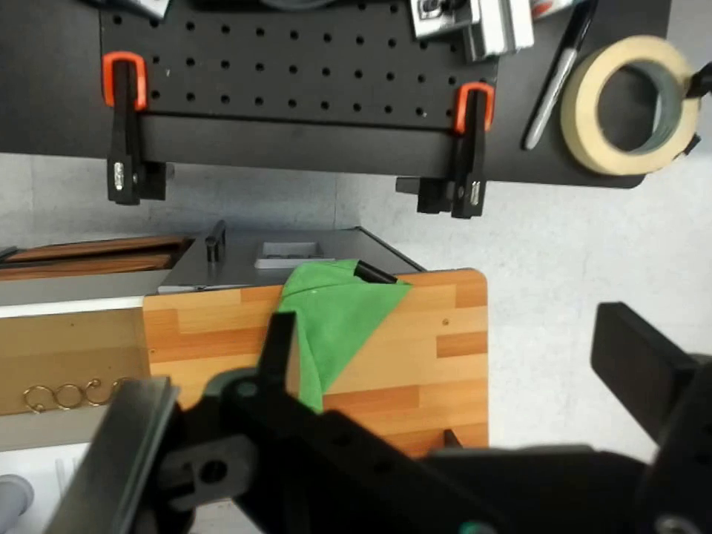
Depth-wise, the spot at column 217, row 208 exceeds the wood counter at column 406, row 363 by 49 centimeters.
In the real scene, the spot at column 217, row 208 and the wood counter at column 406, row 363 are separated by 64 centimeters, point to point.
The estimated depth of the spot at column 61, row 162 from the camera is 107 centimeters.
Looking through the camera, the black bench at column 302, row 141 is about 43 centimeters away.
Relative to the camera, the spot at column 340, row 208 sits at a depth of 113 centimeters.
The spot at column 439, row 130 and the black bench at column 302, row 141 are 11 centimeters apart.
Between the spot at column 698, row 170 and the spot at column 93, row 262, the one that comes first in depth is the spot at column 93, row 262.
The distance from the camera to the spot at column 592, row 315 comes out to 123 centimeters.
